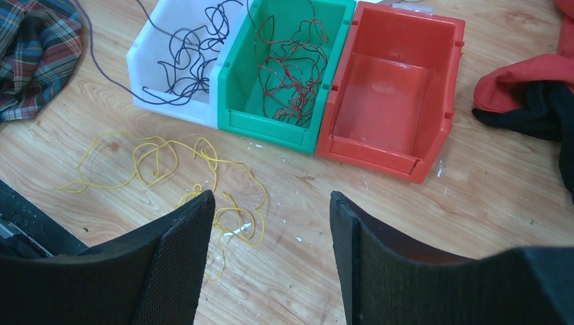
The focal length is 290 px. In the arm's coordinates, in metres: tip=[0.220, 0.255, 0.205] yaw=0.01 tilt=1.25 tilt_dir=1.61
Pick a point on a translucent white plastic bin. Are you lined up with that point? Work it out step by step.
Translucent white plastic bin: pixel (176, 15)
Where the gripper would land if lowered vertically: (294, 241)
Offset right in the picture ~ -0.148 m
Offset up in the picture ~ 0.281 m
Picture right, in the arm's axes = (cos(yaw), sin(yaw)) = (cos(0.01), sin(0.01)) = (1.000, 0.010)
Picture up, in the arm's axes = (-sin(yaw), cos(yaw)) = (-0.010, 1.000)
Move = offset right * picture right + offset up * picture up = -0.148 * (1.000, 0.010) + 0.281 * (-0.010, 1.000) = (-0.151, 0.280) m
Target = tip + move = (0.220, 0.255) + (-0.151, 0.280) = (0.069, 0.535) m
Distance to move = sqrt((-0.151)**2 + 0.280**2) = 0.318 m
Lined up (within 0.02 m)? 0.318 >= 0.02, so no
